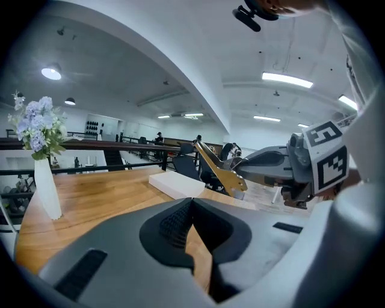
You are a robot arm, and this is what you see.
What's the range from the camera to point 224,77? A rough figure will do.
I'd say 2.4 meters.
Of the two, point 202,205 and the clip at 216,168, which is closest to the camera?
Point 202,205 is the nearer one.
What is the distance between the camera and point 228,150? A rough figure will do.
It's roughly 3.8 meters from the lens.
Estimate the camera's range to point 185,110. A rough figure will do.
5.2 meters.
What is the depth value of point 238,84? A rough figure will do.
Roughly 2.4 meters.
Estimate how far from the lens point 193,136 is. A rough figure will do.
Point 193,136 sits about 5.7 meters away.
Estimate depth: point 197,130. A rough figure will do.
Depth: 5.6 meters.
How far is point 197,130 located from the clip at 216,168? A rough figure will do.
~5.6 meters
